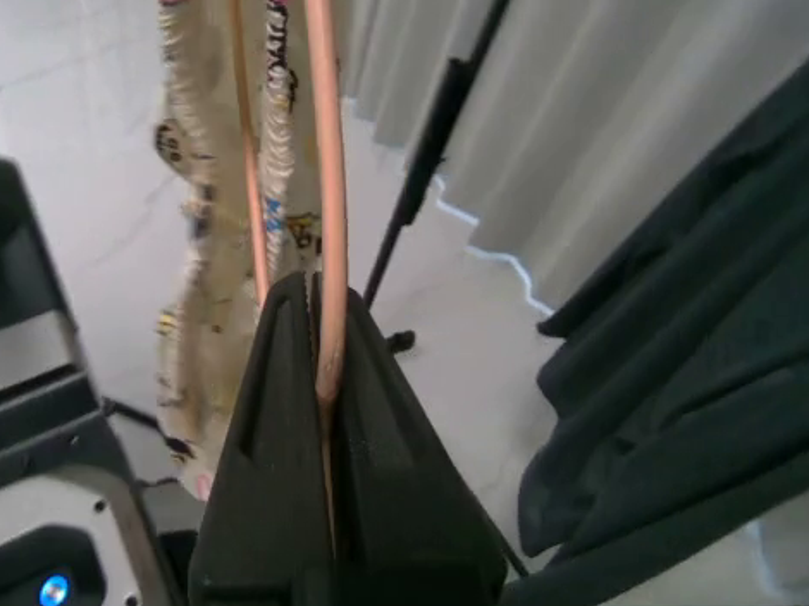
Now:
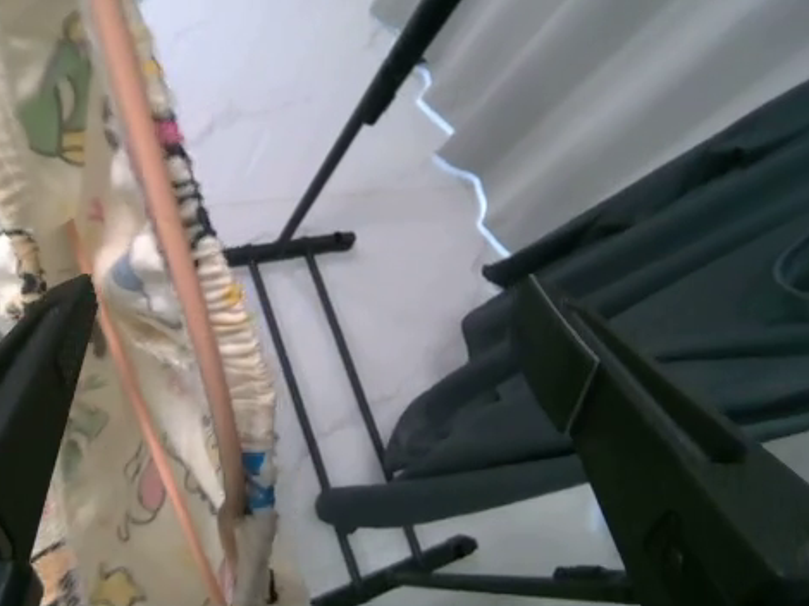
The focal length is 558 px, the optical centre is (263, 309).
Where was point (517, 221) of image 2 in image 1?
[565, 283]
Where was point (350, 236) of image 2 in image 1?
[409, 335]
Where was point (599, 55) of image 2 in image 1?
[591, 124]
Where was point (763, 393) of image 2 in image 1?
out of view
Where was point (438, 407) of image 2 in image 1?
[553, 469]
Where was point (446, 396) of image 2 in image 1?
[558, 456]
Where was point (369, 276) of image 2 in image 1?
[438, 368]
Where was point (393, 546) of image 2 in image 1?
out of view
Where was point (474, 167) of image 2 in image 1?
[508, 248]
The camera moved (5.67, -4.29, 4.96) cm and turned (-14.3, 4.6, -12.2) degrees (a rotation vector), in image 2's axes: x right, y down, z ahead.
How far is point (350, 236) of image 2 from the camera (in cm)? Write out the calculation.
In image 1: (409, 335)
Lens distortion: small
With the camera's turn undone = (409, 335) rotated by (14.3, -4.6, 12.2) degrees = (370, 222)
Parallax in x = 370 - 350 = 20 px
Pixels from centre = 370 - 263 = 107 px
Depth = (focal length * move right - pixels from centre * move ahead) / parallax = (558 * 5.67 - 107 * 4.96) / 20 = (3163.86 - 530.72) / 20 = 2633.14 / 20 = 131.7 cm
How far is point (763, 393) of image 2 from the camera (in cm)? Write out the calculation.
In image 1: out of view, so can't triangulate
Depth ≈ 33.1 cm
